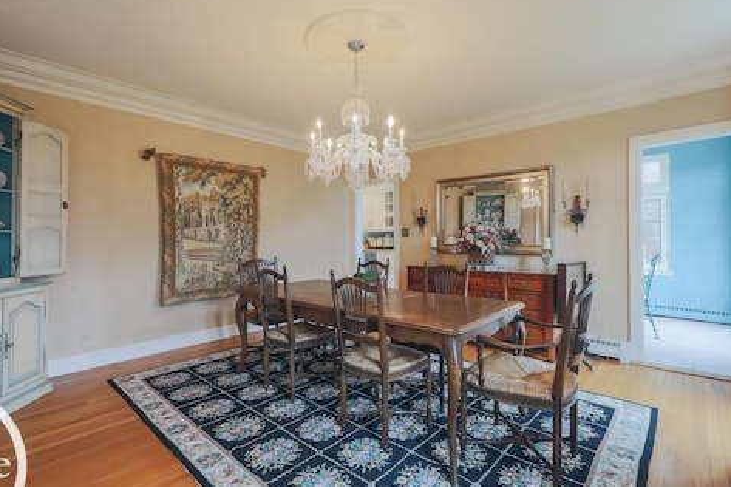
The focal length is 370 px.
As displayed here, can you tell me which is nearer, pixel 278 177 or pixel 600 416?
pixel 600 416

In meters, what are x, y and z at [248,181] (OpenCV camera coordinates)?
(-1.46, -0.77, 4.40)

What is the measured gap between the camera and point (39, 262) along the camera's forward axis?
8.94ft

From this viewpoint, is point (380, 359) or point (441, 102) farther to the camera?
point (441, 102)

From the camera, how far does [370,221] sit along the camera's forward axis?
820 cm

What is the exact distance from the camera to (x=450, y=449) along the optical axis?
1806 millimetres

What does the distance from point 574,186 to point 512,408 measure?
2464 mm

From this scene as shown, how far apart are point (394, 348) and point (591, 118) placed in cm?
319

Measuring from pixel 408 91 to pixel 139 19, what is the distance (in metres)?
2.32

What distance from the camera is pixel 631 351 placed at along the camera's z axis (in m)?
3.69

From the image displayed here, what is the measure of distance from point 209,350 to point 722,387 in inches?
177

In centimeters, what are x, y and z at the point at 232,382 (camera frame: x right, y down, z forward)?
(-110, 113, 298)

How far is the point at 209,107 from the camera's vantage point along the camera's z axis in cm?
392

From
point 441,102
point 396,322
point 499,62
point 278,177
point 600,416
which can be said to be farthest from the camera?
point 278,177

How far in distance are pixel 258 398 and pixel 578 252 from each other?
11.2 feet

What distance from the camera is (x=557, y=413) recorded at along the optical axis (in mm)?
1813

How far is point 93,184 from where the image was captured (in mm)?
3258

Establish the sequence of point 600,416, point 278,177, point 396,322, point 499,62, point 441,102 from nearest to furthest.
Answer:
point 396,322 → point 600,416 → point 499,62 → point 441,102 → point 278,177

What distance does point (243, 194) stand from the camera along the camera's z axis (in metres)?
4.36

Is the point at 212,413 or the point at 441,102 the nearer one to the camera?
the point at 212,413

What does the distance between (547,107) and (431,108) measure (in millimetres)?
1200

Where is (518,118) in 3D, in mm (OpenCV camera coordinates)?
(1707, -1424, 4231)

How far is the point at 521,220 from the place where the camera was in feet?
14.0
